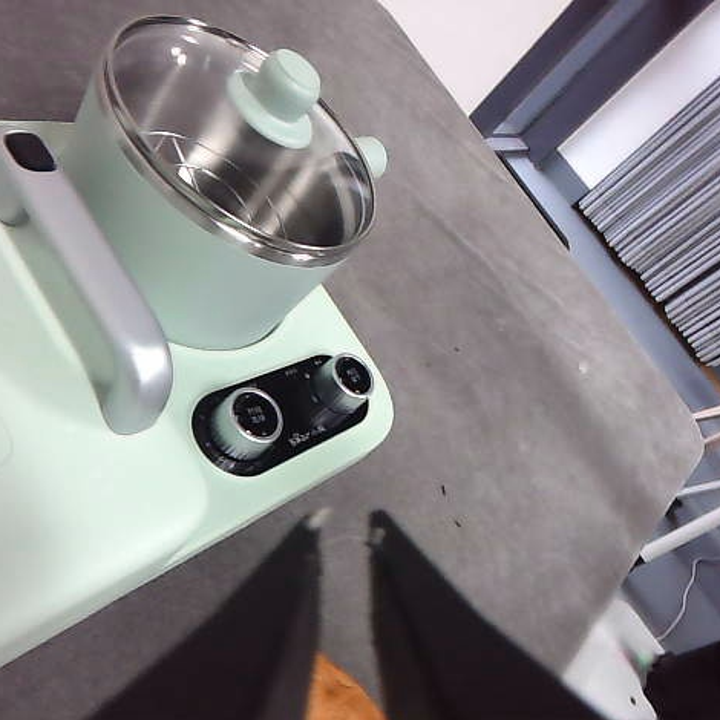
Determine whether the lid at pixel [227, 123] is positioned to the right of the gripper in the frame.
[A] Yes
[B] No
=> [B]
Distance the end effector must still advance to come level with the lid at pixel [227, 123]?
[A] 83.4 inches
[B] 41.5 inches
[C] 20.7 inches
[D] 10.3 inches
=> [D]
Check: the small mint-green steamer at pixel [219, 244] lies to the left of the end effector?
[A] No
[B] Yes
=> [B]
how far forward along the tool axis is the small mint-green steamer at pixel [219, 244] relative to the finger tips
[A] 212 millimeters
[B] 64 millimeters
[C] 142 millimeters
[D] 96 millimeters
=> [A]
